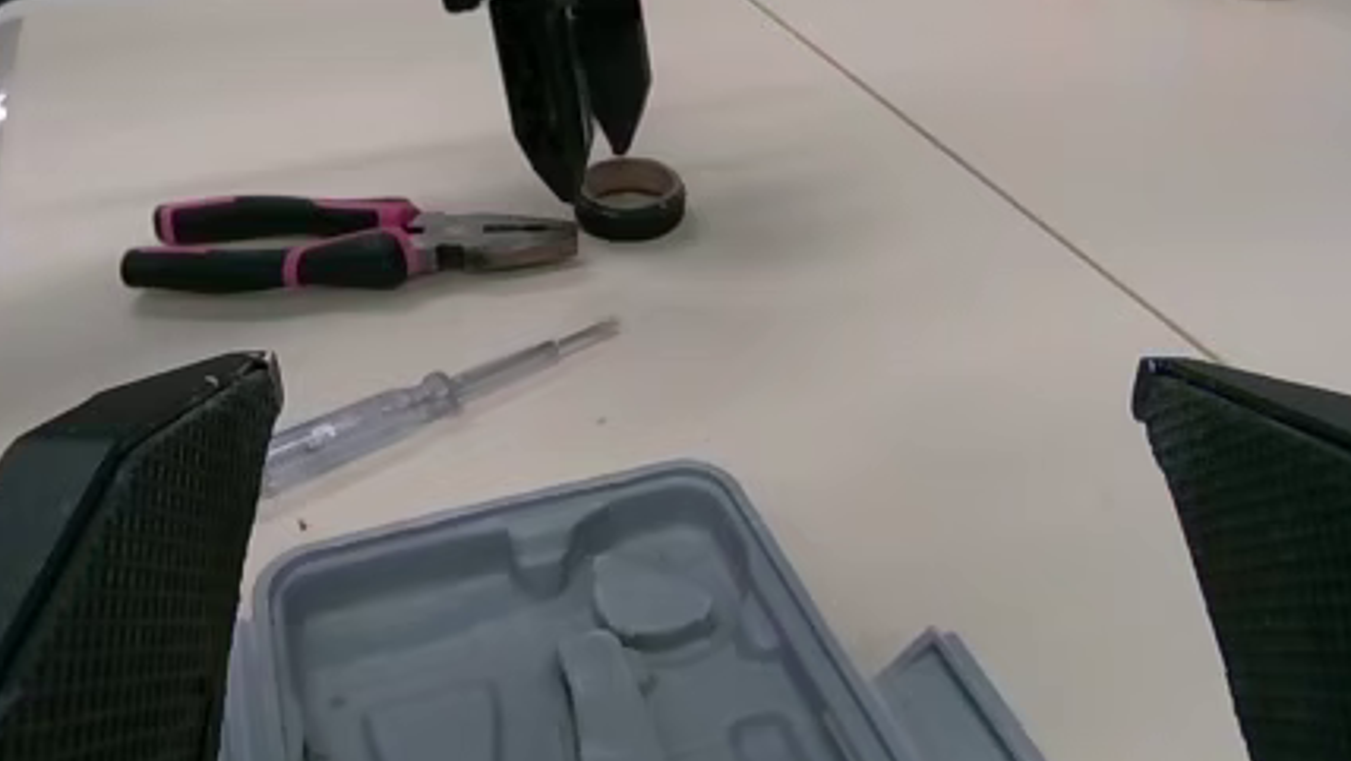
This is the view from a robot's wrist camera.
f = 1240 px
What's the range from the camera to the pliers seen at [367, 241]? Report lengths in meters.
About 0.420 m
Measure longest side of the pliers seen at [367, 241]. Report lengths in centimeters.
About 15.2 cm
